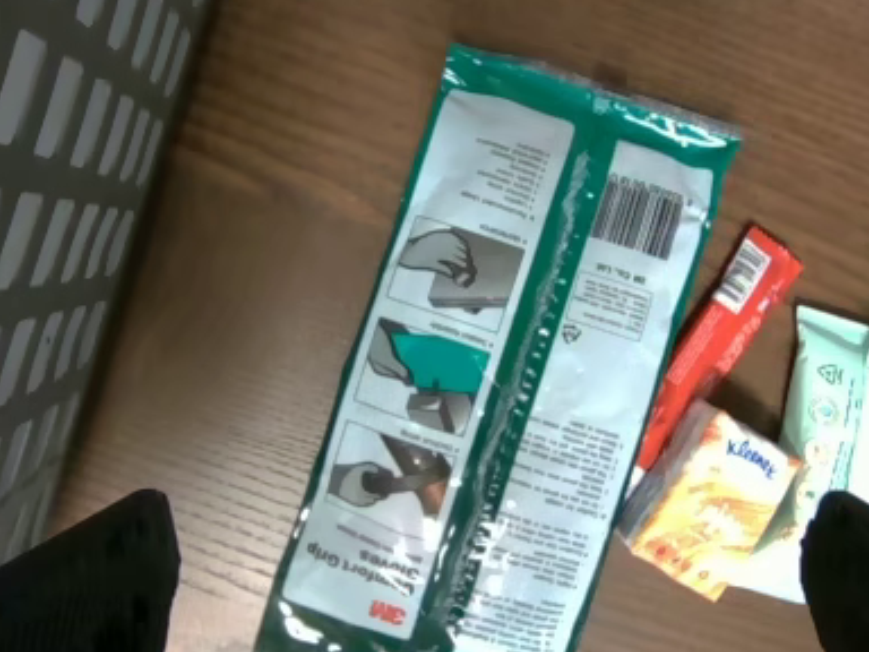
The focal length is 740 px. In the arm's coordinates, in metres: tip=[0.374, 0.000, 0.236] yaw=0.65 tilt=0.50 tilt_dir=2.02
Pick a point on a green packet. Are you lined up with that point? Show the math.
Green packet: pixel (560, 202)
Spot straight below the gripper: (429, 364)
Offset right in the picture ≈ 0.057 m
Offset up in the picture ≈ 0.071 m
Picture right, in the arm's axes = (cos(yaw), sin(yaw)) = (cos(0.65), sin(0.65)) = (0.796, 0.605)
Picture up, in the arm's axes = (-sin(yaw), cos(yaw)) = (-0.605, 0.796)
Move = offset right * picture right + offset up * picture up = 0.057 * (0.796, 0.605) + 0.071 * (-0.605, 0.796) = (0.002, 0.091) m
Target = tip + move = (0.374, 0.000) + (0.002, 0.091) = (0.376, 0.091) m
Length of the move = sqrt(0.002^2 + 0.091^2) = 0.091 m
Lined up (within 0.02 m)? 0.091 >= 0.02, so no
